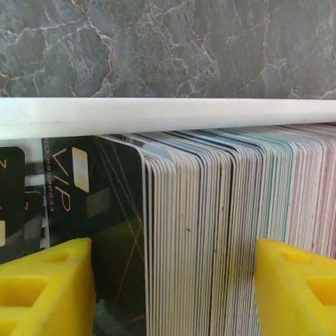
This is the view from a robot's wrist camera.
How far does the arm still need to advance before the fingertips are even with the white tray @ x=156, y=112?
Answer: Still 0.4 in.
How far sideways must you move the gripper to be aligned with the white tray @ x=156, y=112?
Answer: Probably 0.2 in to the left.
